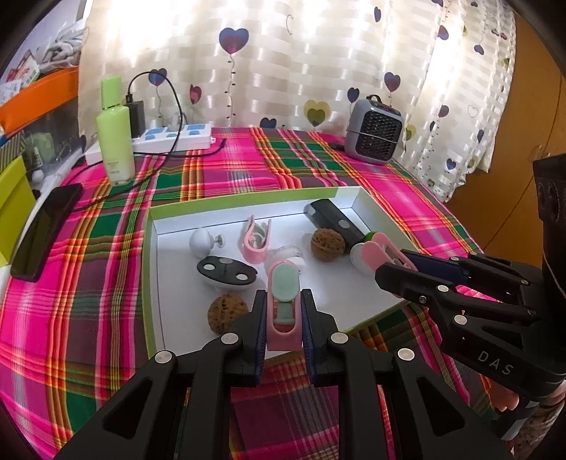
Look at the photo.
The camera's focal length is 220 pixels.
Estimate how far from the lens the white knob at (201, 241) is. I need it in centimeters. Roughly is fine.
About 17 centimeters.
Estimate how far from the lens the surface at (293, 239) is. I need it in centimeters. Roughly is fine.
About 22 centimeters.
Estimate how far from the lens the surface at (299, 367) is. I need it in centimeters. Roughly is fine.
About 14 centimeters.
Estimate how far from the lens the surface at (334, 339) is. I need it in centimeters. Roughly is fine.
About 8 centimeters.
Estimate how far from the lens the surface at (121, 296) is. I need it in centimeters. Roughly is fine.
About 14 centimeters.
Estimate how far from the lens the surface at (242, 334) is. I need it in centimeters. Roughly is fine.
About 8 centimeters.
